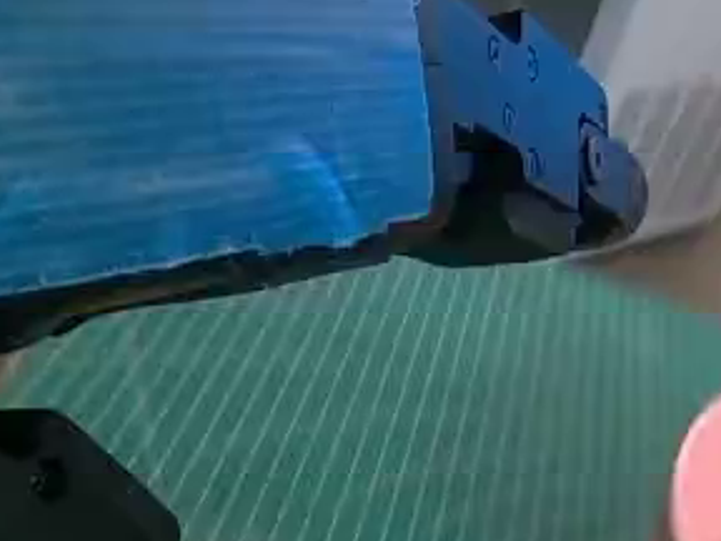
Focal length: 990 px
What's the distance to pixel (x=552, y=487) from the camera position? Answer in cm.

Approximately 39.5 centimeters.

Kindly provide the distance between pixel (x=131, y=452) and pixel (x=579, y=376). Answer in cm.

Approximately 21.4 centimeters.

What distance is there between pixel (x=569, y=304) and pixel (x=552, y=487)? Answer in cm.

Approximately 13.6 centimeters.

whats closer to the camera pixel (x=569, y=304) or pixel (x=204, y=499)

Pixel (x=204, y=499).

